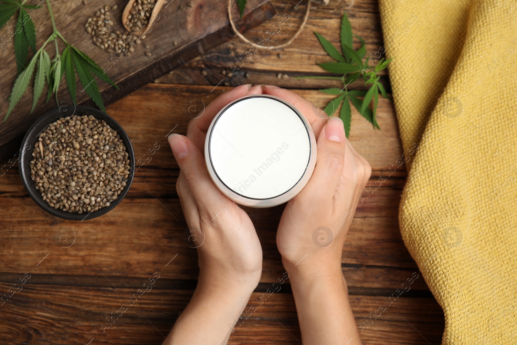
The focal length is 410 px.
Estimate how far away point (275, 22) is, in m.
0.378
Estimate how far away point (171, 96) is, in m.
0.373
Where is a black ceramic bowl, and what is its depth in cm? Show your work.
Position in the image: (34, 139)
Opposite edges: (55, 215), (81, 106)
Size in pixels = √((81 - 55)² + (215 - 106)²) = 112 px
Real size ≈ 9.1 cm
Depth = focal length · real size / size in pixels = 410 · 9.1 / 112 = 33.3 cm
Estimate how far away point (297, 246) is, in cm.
33.2
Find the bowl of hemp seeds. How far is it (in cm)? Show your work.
Position in the image: (76, 163)
Opposite edges: (30, 129), (124, 196)
Size in pixels = √((124 - 30)² + (196 - 129)²) = 115 px
Real size ≈ 9.6 cm
Depth = focal length · real size / size in pixels = 410 · 9.6 / 115 = 34.2 cm
